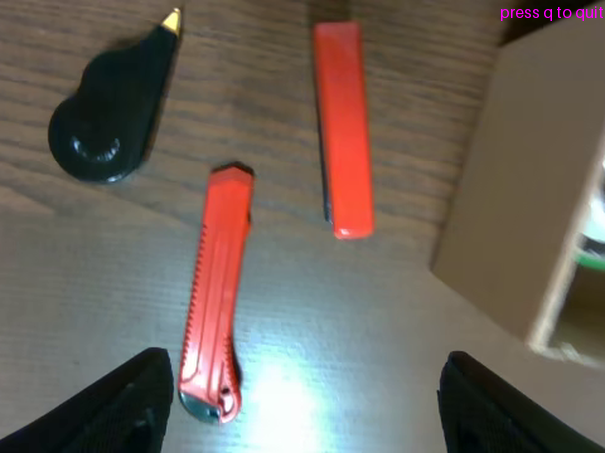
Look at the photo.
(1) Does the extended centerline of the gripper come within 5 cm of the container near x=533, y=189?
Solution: No
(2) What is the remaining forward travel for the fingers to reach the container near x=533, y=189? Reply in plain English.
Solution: The container near x=533, y=189 is 9 cm ahead.
